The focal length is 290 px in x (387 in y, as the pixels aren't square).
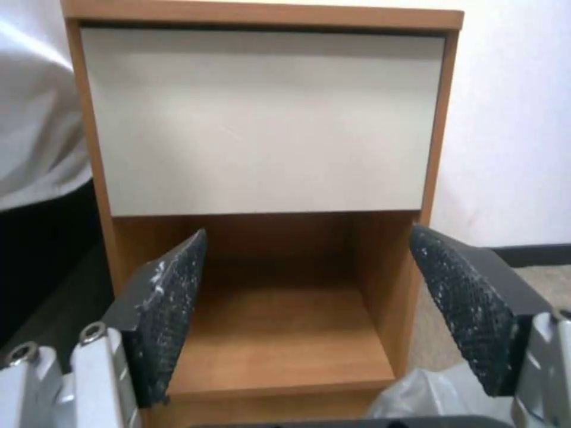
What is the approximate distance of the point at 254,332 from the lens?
20.35 inches

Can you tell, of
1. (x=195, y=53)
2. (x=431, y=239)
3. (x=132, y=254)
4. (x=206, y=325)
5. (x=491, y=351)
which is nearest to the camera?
(x=491, y=351)

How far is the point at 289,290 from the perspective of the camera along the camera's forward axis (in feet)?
1.985

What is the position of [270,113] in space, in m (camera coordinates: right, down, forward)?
(-0.017, -0.085, 0.315)

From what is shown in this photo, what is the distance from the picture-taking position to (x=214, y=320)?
1.761ft

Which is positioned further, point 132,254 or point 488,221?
point 488,221

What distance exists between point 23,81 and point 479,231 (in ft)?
3.038

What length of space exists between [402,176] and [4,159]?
16.30 inches

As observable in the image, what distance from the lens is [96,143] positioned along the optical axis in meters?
0.309

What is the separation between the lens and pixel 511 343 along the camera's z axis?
0.079 m

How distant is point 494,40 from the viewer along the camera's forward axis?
2.029ft

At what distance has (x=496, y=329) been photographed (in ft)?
0.272

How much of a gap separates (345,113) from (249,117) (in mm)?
106

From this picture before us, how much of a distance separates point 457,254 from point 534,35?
77.2cm

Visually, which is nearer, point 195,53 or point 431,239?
point 431,239

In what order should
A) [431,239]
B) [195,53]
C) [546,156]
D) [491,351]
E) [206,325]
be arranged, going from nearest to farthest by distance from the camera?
[491,351], [431,239], [195,53], [206,325], [546,156]

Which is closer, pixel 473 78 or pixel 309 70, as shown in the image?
pixel 309 70

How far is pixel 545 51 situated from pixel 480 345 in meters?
0.810

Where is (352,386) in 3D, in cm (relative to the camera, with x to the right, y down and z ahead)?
(10.3, 19.7, 44.6)

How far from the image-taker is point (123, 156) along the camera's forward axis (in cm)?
31.5

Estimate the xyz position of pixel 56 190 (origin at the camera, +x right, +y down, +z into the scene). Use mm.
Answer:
(-261, -23, 321)

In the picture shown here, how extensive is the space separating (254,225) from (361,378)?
34.2cm

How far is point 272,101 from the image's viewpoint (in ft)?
1.020
